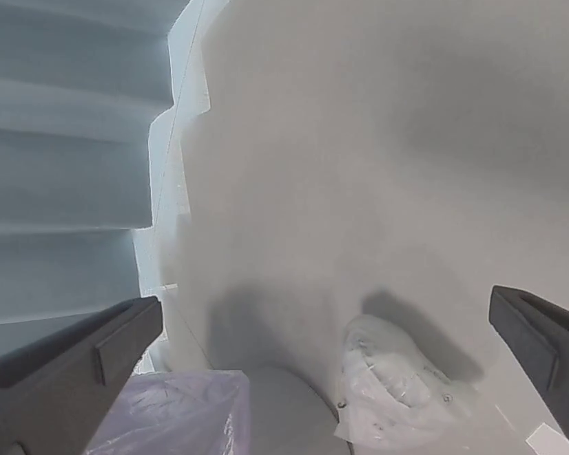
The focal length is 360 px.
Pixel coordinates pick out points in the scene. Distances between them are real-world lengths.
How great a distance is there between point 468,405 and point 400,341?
0.218 ft

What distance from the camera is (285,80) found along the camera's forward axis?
355mm

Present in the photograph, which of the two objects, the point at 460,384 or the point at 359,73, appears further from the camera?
the point at 359,73

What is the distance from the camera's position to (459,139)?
0.727 ft

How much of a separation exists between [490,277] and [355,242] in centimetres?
12.6

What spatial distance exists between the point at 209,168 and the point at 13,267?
41.1 centimetres

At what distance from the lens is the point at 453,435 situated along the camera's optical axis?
0.857 feet

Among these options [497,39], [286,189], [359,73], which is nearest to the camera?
[497,39]

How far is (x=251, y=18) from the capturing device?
0.38 metres

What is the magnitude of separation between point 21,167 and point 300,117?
0.46 metres

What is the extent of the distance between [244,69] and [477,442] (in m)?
0.44

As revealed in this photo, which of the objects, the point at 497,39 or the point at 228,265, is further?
the point at 228,265

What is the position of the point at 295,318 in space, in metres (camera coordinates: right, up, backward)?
(0.011, -0.102, -0.407)

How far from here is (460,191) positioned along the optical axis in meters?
0.23

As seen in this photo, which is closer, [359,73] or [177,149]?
[359,73]

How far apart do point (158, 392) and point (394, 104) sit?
0.28 m

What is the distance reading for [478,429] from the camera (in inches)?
9.60

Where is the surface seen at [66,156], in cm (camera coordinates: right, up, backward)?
(-36.1, 9.8, -53.8)

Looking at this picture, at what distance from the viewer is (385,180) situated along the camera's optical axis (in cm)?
28.0

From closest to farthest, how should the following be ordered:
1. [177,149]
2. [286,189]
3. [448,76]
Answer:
[448,76] < [286,189] < [177,149]

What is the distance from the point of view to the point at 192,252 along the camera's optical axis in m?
0.57

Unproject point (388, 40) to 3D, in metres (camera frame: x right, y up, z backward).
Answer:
(0.082, 0.146, -0.248)

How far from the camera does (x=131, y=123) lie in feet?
1.91
